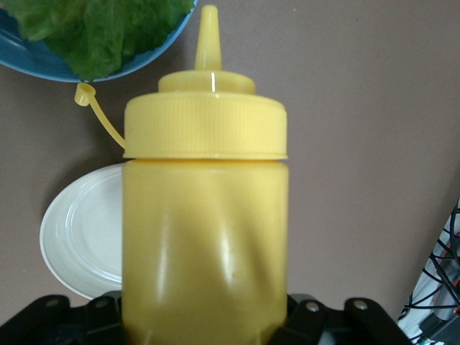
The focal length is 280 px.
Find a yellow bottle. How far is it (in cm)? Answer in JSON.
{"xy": [205, 179], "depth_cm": 7.5}
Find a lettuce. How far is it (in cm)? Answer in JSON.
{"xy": [96, 35], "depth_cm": 19.4}
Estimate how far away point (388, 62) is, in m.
0.290
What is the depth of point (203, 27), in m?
0.096
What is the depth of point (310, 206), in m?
0.364
